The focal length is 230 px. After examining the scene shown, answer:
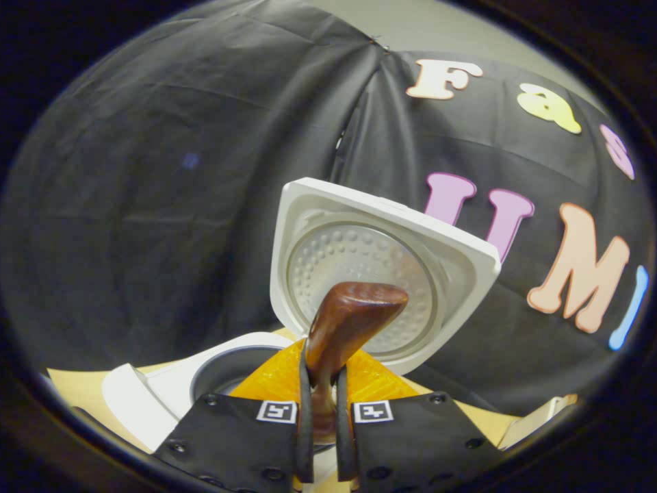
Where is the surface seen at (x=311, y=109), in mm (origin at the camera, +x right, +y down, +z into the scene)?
(-49, -484, 564)

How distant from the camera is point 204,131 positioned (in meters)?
0.396

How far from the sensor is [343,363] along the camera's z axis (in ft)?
0.304

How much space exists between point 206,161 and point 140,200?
0.192 meters

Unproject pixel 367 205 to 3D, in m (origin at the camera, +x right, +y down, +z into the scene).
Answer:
(0.031, -0.037, 0.168)

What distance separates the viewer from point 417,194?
622 millimetres

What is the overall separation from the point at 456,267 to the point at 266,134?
57.8 cm

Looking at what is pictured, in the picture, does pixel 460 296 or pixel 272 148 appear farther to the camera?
pixel 272 148

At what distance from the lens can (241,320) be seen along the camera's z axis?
0.683 meters

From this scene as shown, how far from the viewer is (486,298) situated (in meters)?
0.472

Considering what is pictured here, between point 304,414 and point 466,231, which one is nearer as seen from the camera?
point 304,414

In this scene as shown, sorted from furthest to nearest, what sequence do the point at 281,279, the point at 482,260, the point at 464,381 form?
the point at 464,381 → the point at 281,279 → the point at 482,260

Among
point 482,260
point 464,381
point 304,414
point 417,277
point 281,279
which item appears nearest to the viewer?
point 304,414

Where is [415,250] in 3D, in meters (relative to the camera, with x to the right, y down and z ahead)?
(0.068, 0.003, 0.165)

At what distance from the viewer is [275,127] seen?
51.9 centimetres

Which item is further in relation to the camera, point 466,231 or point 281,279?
point 466,231

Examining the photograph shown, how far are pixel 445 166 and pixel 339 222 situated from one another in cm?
56.2

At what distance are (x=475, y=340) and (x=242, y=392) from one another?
25.71 inches

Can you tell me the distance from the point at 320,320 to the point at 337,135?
731 millimetres

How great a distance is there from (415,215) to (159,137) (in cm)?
53.5

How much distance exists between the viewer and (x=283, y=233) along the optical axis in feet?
0.715

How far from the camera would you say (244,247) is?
604 mm

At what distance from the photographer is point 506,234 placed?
1.454 feet
